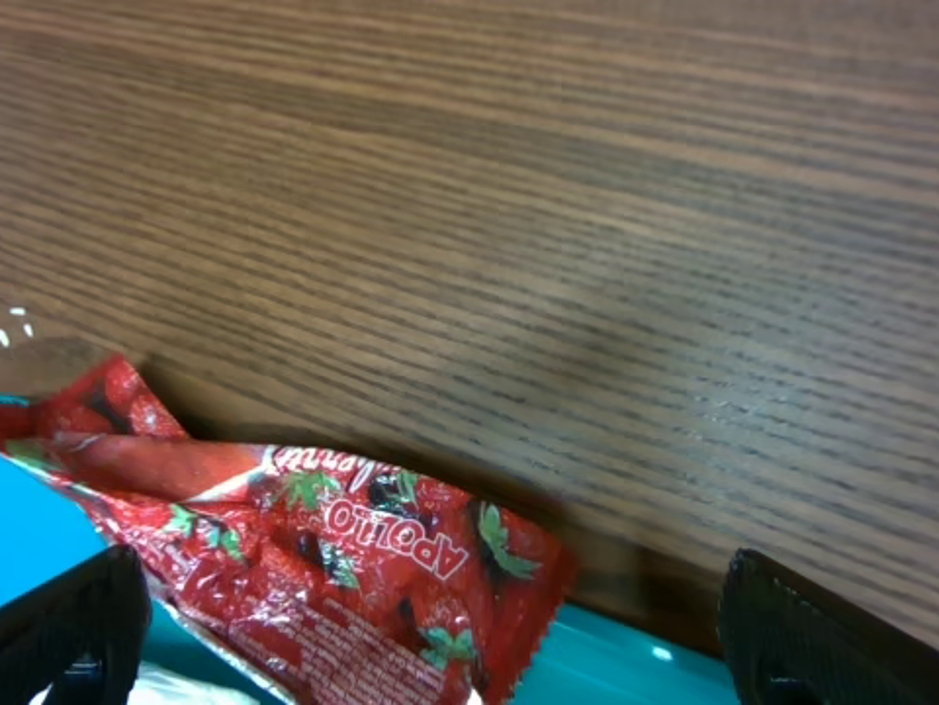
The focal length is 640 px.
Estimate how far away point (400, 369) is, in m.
0.166
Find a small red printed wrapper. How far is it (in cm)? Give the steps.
Pixel: (364, 584)
Endpoints: (213, 648), (291, 447)
Size in the image = √((291 - 213)² + (648 - 447)²) = 216 px
True size ≈ 4.6 cm
Distance = focal length · true size / size in the image = 640 · 4.6 / 216 = 13.6 cm
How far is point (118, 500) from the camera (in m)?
0.145
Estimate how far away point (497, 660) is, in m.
0.128
